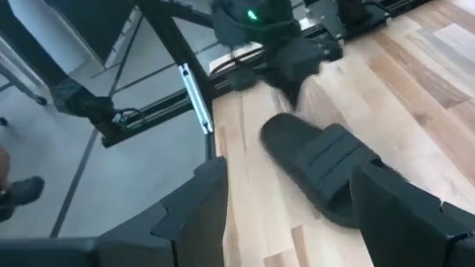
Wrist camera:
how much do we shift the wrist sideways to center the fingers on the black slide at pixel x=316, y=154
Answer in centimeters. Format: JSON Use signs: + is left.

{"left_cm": -6.3}

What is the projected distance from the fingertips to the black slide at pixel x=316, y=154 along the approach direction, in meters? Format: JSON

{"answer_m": 0.285}

